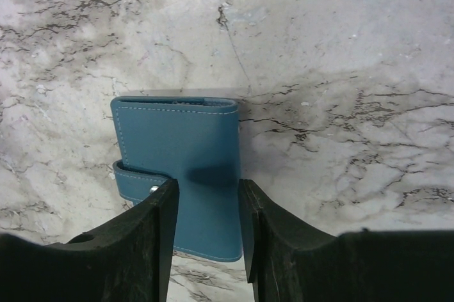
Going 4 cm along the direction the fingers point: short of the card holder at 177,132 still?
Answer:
no
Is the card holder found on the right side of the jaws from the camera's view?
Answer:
no
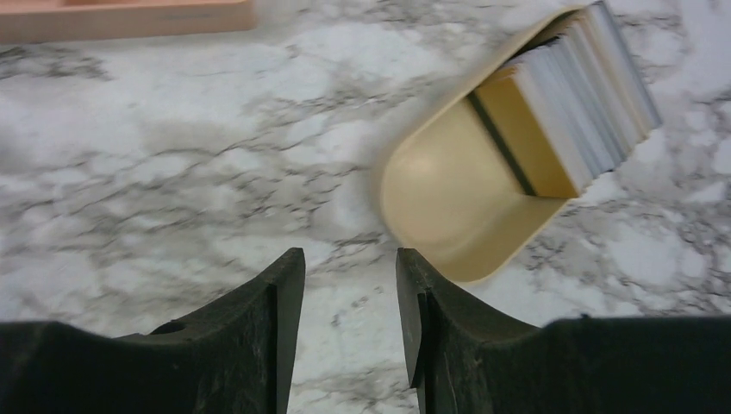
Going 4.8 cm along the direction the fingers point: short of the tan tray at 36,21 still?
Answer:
yes
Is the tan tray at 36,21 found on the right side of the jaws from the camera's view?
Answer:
no
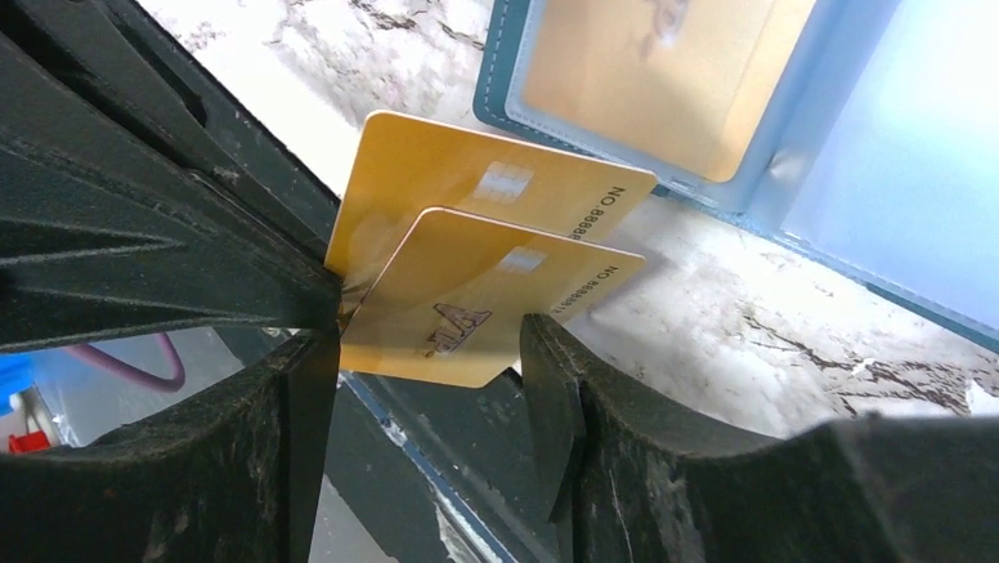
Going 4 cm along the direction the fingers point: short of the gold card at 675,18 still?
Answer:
no
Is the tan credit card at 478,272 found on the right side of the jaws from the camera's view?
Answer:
yes
